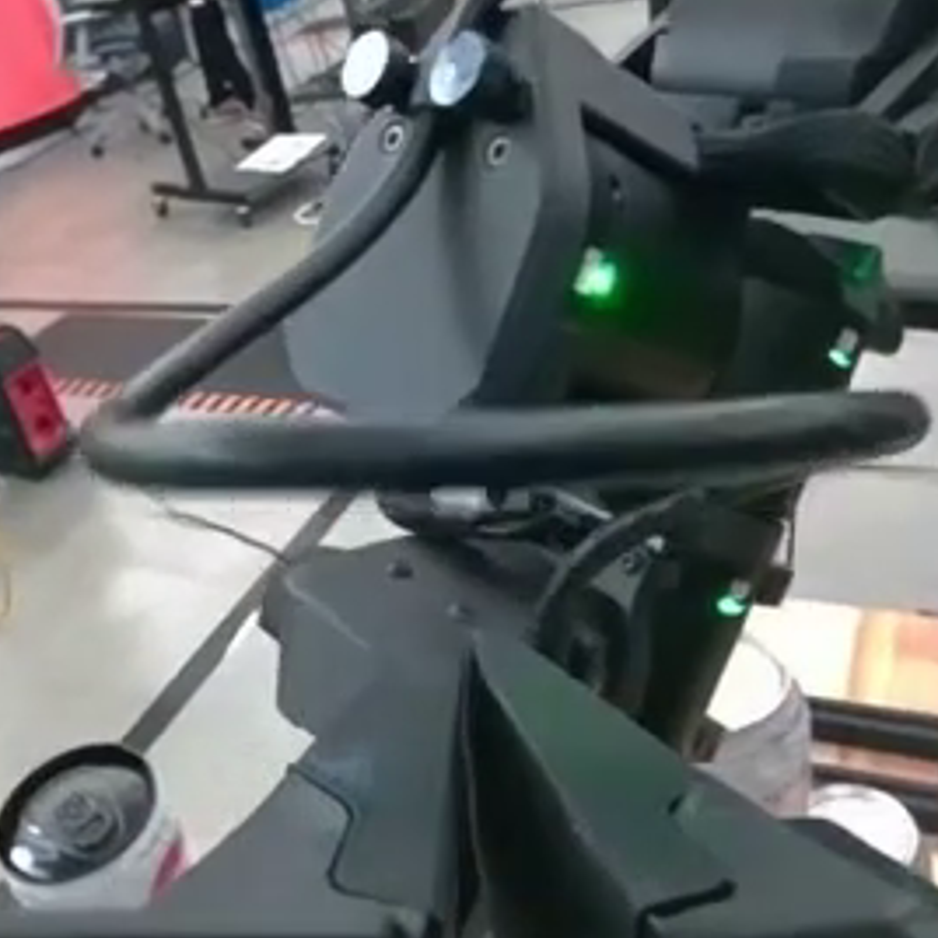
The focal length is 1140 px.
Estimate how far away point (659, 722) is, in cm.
24.6
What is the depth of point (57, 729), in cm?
220.7
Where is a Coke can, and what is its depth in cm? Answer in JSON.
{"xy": [85, 838], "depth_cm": 34.9}
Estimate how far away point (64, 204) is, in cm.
508.7
